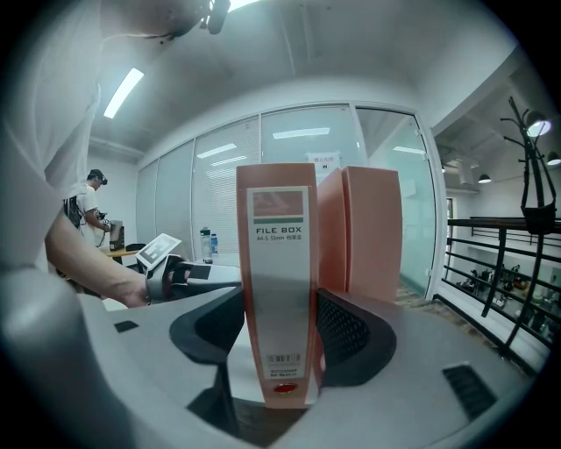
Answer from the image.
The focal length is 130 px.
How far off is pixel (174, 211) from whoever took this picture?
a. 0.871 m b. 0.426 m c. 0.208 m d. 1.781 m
d

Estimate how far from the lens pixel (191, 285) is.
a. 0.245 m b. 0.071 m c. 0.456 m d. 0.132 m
d

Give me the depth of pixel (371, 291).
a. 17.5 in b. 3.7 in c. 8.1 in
b

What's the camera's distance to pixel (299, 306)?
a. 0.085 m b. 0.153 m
a

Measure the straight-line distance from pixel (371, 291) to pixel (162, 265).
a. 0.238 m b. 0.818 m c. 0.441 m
a

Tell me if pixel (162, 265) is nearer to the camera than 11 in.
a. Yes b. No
a

